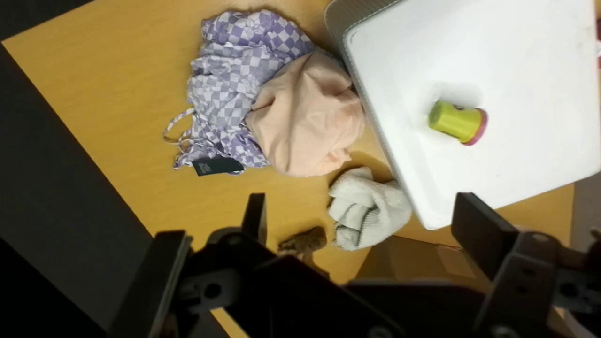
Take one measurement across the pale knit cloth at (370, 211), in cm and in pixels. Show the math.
Actual span ≈ 15.8 cm
Opposite edges: (361, 167), (377, 243)
Span in pixels = √((377 - 361)² + (243 - 167)²) = 78 px
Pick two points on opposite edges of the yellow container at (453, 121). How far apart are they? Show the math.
Actual span ≈ 6.9 cm
Opposite edges: (433, 107), (483, 132)
Span in pixels = √((483 - 433)² + (132 - 107)²) = 56 px
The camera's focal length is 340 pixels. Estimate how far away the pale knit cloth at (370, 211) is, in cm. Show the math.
Depth = focal length × actual span / span in pixels = 340 × 15.8 / 78 = 68.9 cm
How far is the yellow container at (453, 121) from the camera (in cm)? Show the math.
Depth = focal length × actual span / span in pixels = 340 × 6.9 / 56 = 41.9 cm
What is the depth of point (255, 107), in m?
0.547
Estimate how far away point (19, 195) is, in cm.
163.3
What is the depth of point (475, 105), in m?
0.452
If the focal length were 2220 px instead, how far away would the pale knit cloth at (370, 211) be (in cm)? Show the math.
Depth = focal length × actual span / span in pixels = 2220 × 15.8 / 78 = 449.7 cm
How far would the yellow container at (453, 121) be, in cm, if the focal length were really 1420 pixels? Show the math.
Depth = focal length × actual span / span in pixels = 1420 × 6.9 / 56 = 175.0 cm
